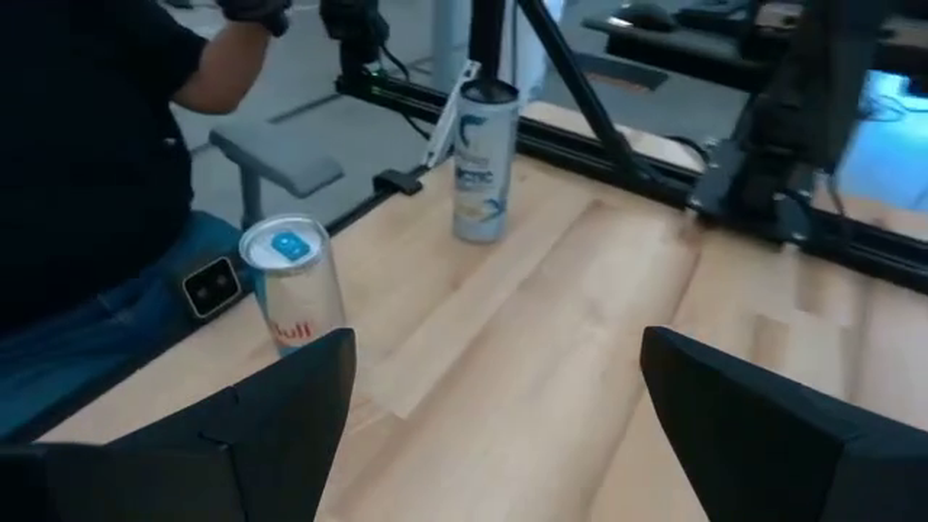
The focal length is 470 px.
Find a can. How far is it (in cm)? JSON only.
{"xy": [284, 247], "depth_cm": 27.9}
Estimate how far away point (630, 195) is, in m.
0.59
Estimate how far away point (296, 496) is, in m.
0.08
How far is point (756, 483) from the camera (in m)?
0.07
